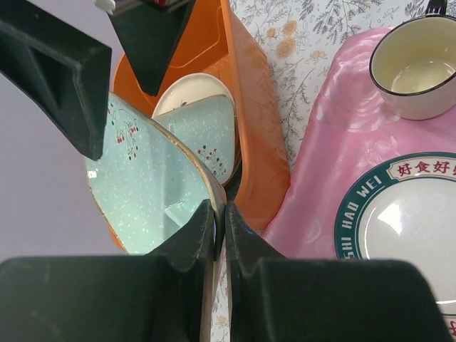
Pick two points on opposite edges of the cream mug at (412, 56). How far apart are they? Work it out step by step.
True size: about 11.1 cm
Endpoints: (412, 19), (412, 119)
Apparent size = 119 - 19 = 100 px
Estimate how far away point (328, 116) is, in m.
0.390
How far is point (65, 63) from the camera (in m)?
0.110
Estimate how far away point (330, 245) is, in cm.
38.3
